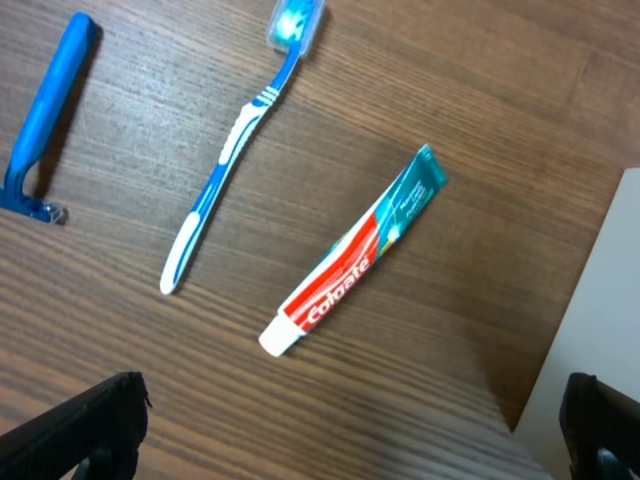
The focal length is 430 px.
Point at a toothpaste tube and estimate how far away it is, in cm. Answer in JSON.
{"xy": [378, 231], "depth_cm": 23.7}
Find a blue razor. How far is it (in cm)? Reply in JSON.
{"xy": [7, 198], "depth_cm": 22.3}
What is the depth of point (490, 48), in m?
0.26
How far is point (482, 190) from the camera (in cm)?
26.3
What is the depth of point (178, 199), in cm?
24.4
